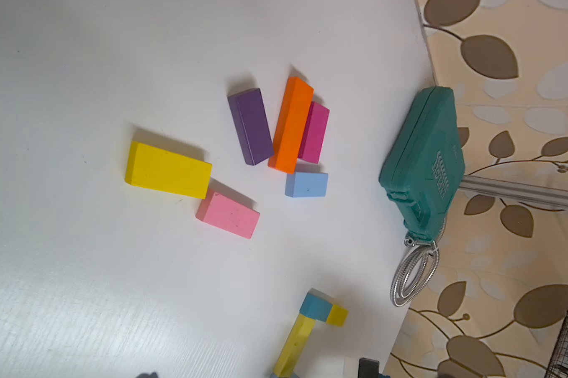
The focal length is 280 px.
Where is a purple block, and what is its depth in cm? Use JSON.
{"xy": [248, 111], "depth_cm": 25.5}
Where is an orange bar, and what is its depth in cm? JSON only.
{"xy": [298, 96], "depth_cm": 29.0}
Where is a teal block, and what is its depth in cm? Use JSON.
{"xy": [315, 308], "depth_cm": 41.5}
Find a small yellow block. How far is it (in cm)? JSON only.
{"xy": [159, 169], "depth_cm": 21.2}
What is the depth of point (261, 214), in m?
0.31
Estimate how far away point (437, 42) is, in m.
0.50
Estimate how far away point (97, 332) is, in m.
0.23
